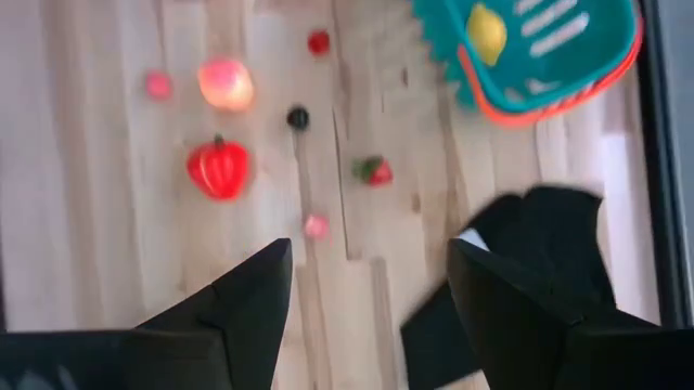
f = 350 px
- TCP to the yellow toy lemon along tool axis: 31.6cm.
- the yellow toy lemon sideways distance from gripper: 14.2cm to the right.
